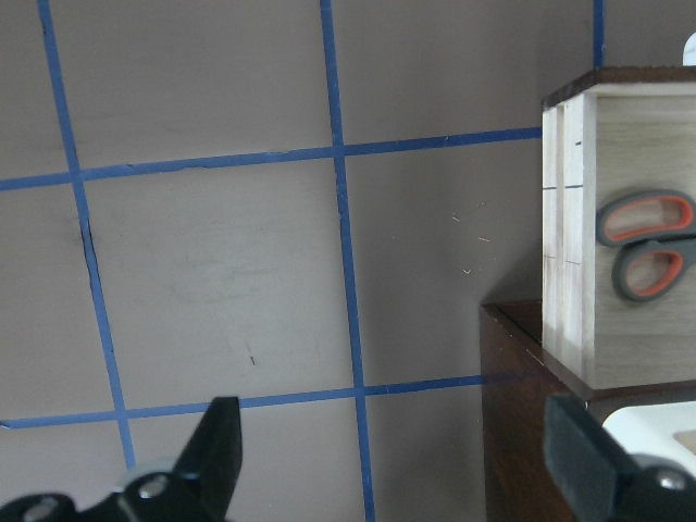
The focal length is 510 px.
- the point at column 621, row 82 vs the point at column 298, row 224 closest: the point at column 621, row 82
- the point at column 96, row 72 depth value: 17.3 in
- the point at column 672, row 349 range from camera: 14.5 in
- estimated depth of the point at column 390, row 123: 18.0 in
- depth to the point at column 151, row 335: 19.2 in
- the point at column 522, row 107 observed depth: 18.0 in
